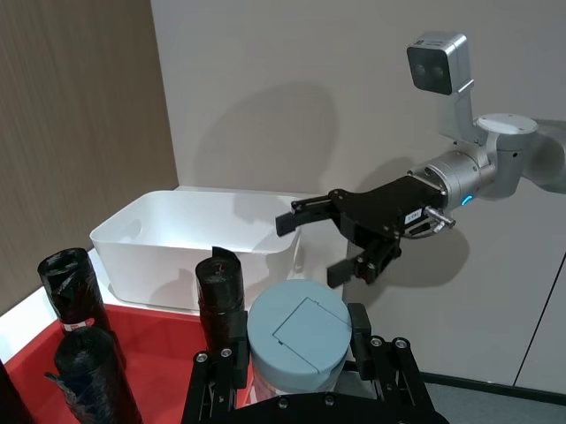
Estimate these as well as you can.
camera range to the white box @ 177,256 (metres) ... 0.47
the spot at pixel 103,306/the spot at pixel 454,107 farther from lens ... spot at pixel 103,306
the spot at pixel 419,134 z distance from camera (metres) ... 0.84
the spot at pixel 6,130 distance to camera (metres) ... 0.51
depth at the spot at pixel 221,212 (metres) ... 0.66
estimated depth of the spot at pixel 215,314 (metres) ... 0.33
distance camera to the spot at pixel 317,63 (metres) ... 0.82
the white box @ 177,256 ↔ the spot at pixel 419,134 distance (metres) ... 0.65
